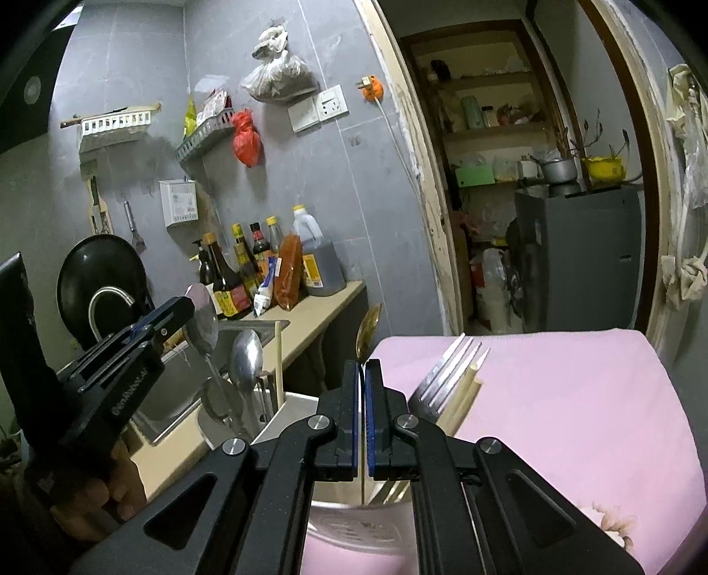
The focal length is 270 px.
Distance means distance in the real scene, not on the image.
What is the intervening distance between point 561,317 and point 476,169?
1.060m

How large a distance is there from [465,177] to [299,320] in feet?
4.750

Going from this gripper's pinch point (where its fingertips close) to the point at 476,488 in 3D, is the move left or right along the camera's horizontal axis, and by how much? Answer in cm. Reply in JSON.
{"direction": "right", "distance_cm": 3.3}

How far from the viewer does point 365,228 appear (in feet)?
2.302

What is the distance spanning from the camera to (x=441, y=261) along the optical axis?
66.4cm

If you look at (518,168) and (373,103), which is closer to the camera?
(373,103)

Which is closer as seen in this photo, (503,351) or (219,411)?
(219,411)

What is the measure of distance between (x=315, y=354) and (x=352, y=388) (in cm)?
67.6

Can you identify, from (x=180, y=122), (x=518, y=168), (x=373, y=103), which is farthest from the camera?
(x=518, y=168)

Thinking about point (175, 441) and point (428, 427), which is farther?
point (175, 441)

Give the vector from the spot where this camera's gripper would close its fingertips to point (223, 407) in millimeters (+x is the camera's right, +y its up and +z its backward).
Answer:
(-110, -53, -62)

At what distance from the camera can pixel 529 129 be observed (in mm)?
1289

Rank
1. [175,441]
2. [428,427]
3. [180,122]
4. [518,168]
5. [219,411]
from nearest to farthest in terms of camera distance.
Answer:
[428,427] → [219,411] → [175,441] → [180,122] → [518,168]

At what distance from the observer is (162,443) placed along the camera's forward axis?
303 millimetres

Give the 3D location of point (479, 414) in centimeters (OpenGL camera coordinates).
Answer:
(13.4, -12.6, -25.6)

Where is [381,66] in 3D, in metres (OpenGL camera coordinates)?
(0.062, 0.572, -0.487)

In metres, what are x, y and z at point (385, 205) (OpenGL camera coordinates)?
(0.075, 0.233, -0.653)

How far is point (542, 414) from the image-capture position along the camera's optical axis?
0.733 feet

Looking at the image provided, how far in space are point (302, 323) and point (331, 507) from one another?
51.5cm

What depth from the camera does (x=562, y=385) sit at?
9.59 inches

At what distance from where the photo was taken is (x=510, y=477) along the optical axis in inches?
2.03

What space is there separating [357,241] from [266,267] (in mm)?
302

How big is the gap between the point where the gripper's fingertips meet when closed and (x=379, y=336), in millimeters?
714

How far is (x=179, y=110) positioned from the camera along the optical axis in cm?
69.1

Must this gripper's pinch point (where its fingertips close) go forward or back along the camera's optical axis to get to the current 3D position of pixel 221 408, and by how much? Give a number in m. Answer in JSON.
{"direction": "forward", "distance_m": 0.062}

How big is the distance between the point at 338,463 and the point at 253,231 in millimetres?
836

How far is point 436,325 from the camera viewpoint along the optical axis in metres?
0.743
